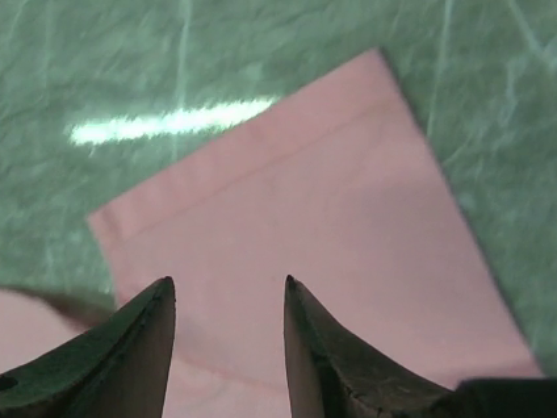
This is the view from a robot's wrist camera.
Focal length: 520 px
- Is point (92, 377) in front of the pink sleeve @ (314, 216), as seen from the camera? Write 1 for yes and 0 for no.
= 1
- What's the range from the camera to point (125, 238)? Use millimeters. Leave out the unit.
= 270
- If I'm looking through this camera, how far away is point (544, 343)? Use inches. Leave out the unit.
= 8.9
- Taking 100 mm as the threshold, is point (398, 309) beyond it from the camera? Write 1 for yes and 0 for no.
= 1
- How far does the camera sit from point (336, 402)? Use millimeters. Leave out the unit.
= 66
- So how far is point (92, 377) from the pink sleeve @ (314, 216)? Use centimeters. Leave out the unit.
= 17.1
